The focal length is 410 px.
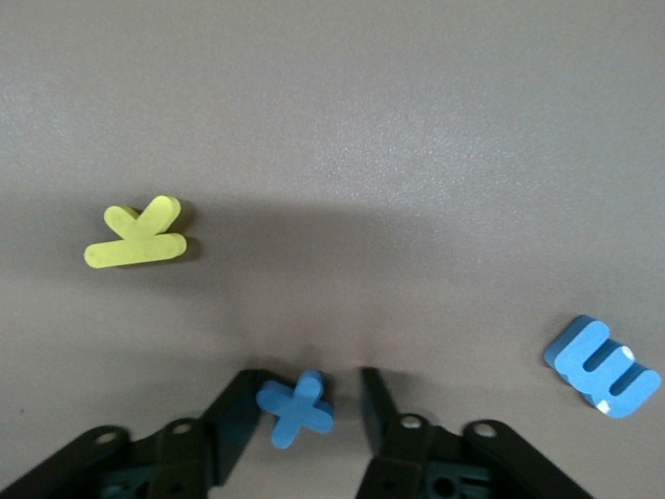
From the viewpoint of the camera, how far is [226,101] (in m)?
0.14

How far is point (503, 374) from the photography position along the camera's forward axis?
0.15 meters

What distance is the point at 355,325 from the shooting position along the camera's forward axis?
0.489ft

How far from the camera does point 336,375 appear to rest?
0.15m

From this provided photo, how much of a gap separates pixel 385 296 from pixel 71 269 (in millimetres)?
115

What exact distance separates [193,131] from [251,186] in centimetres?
2.8

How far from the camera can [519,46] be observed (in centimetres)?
14.0

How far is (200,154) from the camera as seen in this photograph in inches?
5.65

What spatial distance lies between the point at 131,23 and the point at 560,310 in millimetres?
184

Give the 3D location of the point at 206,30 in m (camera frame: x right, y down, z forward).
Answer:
(-0.044, -0.076, 0.140)

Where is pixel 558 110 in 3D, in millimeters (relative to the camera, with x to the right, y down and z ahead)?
(80, -49, 142)

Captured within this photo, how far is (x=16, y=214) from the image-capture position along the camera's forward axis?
14.5cm

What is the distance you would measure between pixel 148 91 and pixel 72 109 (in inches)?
1.08

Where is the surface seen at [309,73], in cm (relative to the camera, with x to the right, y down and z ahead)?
(-0.8, -6.1, 14.1)

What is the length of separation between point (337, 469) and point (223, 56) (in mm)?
157

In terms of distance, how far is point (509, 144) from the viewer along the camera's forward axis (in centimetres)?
14.3

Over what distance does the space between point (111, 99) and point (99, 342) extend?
0.289ft

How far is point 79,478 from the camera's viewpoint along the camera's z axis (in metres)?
0.10
